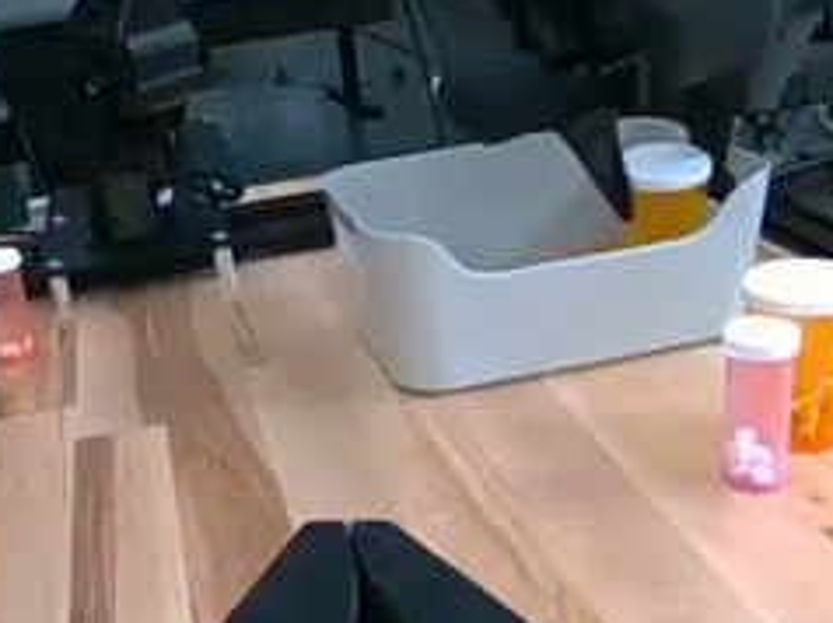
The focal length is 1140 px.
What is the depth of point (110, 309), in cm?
70.2
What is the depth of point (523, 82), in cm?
54.7
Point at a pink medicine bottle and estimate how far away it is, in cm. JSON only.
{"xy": [757, 337], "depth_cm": 40.8}
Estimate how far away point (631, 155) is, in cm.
59.3
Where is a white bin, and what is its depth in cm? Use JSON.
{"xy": [477, 229], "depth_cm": 64.1}
